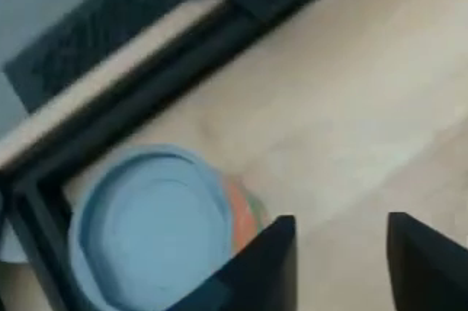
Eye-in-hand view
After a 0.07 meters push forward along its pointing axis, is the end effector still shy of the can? Yes
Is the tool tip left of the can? No
